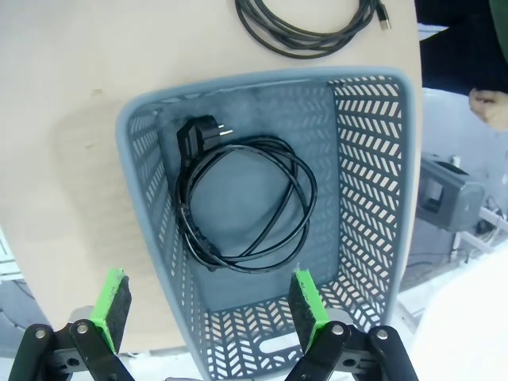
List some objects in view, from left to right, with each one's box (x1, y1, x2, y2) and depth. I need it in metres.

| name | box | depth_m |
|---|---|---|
| gray plastic box | [117, 67, 416, 379] | 0.287 |
| black power cord | [175, 115, 317, 274] | 0.266 |
| black power cord | [235, 0, 391, 60] | 0.256 |

